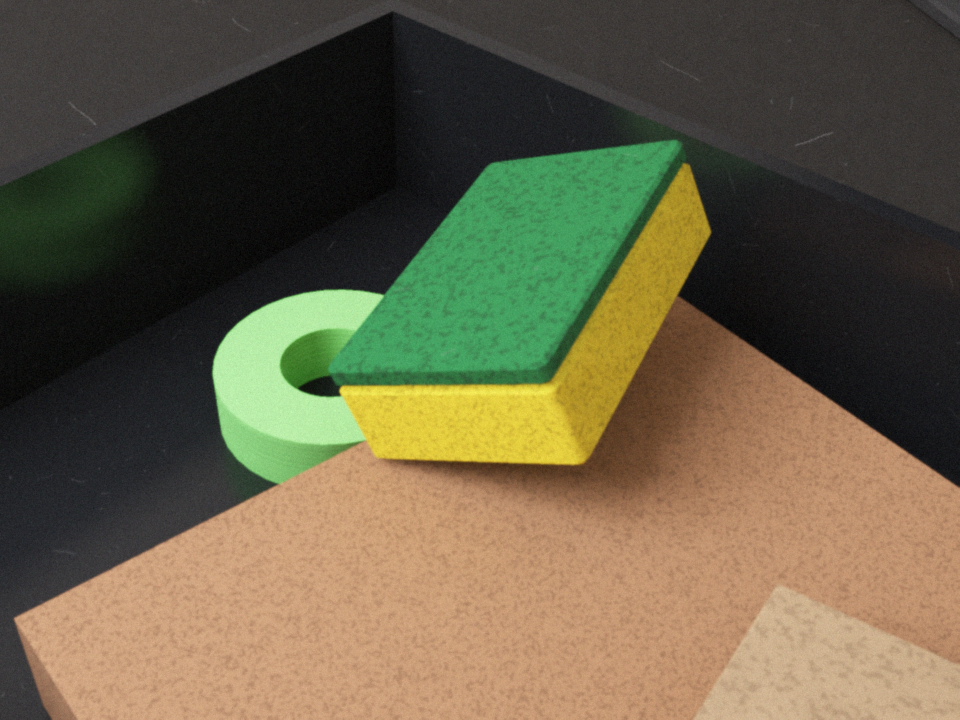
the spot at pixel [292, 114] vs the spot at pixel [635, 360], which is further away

Probably the spot at pixel [292, 114].

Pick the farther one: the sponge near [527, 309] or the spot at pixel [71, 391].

The spot at pixel [71, 391], it's more distant.

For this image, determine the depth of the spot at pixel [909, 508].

I'd say 31.5 cm.

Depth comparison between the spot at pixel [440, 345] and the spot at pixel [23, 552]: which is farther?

The spot at pixel [23, 552], by depth.

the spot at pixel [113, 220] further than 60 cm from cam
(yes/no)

No

